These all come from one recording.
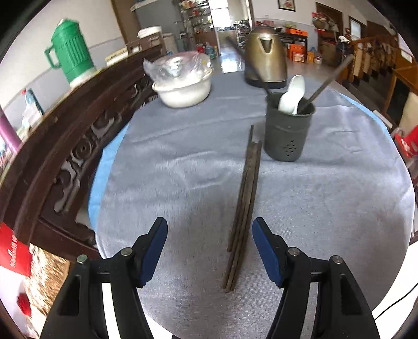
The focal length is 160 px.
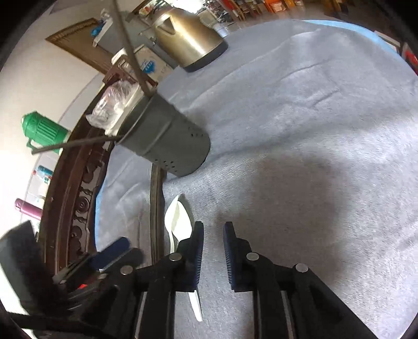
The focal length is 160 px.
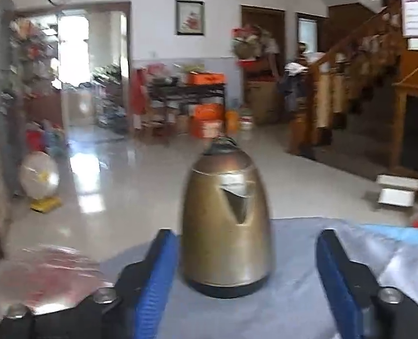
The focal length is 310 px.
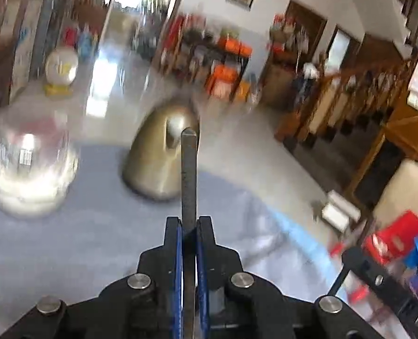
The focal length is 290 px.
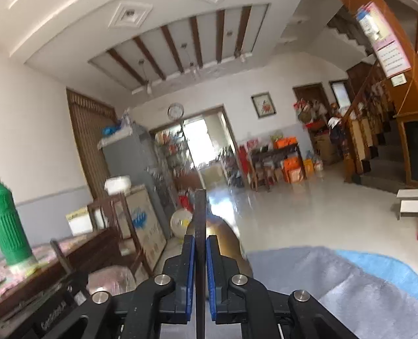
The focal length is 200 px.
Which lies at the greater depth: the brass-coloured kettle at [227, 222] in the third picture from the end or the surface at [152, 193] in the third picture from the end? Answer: The surface at [152, 193] in the third picture from the end lies farther out.
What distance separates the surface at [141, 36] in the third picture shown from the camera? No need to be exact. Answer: Maybe 413 cm.
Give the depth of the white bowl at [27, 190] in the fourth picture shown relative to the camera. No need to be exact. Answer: 39 cm or so.
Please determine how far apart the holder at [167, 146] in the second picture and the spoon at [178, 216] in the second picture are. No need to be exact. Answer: Close to 8 cm.
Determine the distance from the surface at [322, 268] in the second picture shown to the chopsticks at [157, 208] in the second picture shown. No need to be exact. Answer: Approximately 20 cm.
